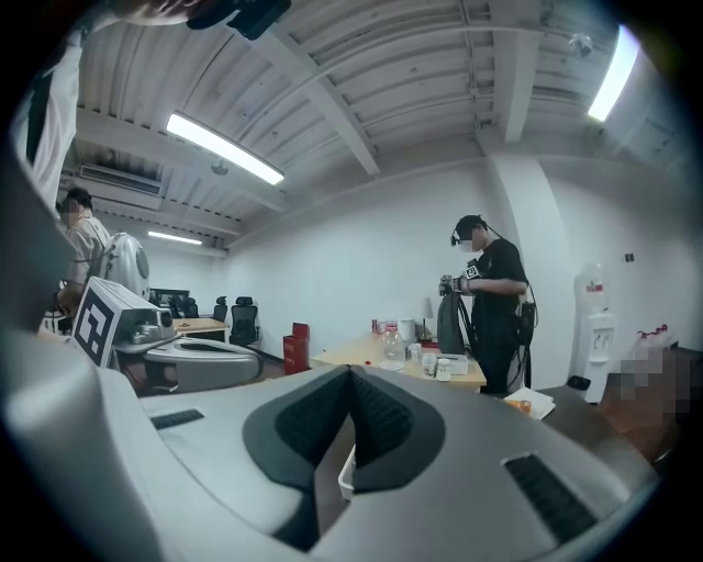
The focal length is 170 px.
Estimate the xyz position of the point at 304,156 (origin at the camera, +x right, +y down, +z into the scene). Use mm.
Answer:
(-547, -1461, 1682)

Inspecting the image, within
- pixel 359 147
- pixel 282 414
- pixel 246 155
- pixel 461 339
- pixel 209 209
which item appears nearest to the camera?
pixel 282 414

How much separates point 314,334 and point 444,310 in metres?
1.651

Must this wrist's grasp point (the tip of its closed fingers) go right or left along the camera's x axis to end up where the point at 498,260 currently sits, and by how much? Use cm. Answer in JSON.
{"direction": "right", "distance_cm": 81.5}

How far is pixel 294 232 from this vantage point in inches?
93.19

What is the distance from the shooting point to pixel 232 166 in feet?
5.167

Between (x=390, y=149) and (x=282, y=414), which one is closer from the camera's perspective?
(x=282, y=414)

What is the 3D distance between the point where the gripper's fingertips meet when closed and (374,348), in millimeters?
1172

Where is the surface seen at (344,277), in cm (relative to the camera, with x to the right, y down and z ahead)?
(-7.4, -1.5, 192.8)

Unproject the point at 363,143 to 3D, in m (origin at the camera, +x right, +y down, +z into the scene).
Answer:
(0.116, -1.273, 1.301)

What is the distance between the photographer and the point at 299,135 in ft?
4.516

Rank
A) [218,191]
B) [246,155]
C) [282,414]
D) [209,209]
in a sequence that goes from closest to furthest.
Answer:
[282,414] → [246,155] → [218,191] → [209,209]

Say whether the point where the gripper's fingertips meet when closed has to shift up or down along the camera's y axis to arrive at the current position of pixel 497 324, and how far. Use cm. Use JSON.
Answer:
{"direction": "down", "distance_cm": 19.7}

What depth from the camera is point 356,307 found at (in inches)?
72.17

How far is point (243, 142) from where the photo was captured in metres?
1.296

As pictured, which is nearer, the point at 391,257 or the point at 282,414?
the point at 282,414

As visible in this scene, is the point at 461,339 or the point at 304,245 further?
the point at 304,245

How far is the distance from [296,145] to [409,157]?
1271 millimetres

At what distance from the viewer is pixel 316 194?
212.6cm

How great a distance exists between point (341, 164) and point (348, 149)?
25.5cm

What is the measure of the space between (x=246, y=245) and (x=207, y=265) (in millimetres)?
1853

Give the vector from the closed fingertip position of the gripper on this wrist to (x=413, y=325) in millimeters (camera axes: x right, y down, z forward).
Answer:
(468, 292, 1040)

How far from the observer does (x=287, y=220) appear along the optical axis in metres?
2.480

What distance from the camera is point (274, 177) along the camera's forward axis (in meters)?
1.316

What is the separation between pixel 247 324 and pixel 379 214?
2708 mm

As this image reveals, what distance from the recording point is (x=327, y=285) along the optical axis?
6.654 ft

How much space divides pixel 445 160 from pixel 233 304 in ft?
14.260
